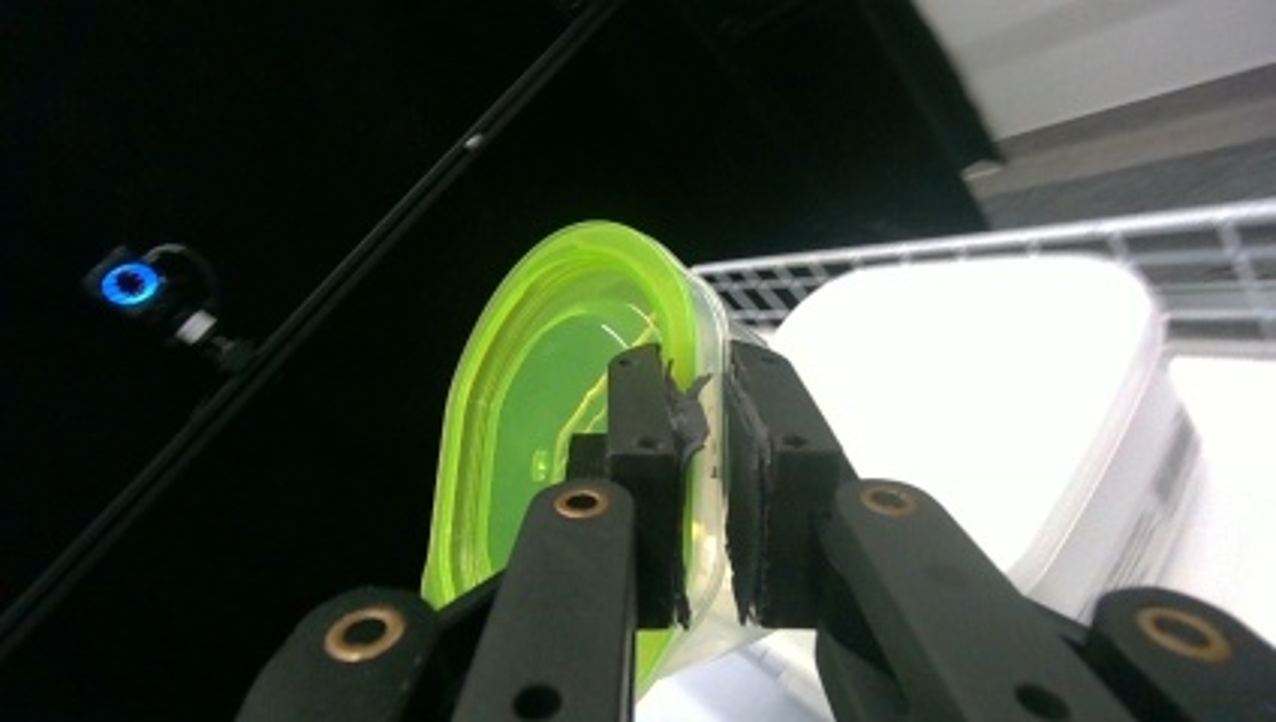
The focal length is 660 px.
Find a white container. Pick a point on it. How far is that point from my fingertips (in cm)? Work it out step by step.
Where the fingertips would meet: pixel (688, 398), depth ≈ 11.2 cm
White container: pixel (982, 365), depth ≈ 17.6 cm
Ahead = object depth − fingertip depth = 17.6 − 11.2 = 6.4 cm
Right of the fingertips ≈ 8.5 cm
Down from the fingertips ≈ -0.5 cm
Straight-line distance = √(ahead² + right² + down²) = √(6.4² + 8.5² + (-0.5)²) = 10.7 cm
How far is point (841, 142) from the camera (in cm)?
137.9
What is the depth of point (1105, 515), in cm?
14.8
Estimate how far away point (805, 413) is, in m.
0.090
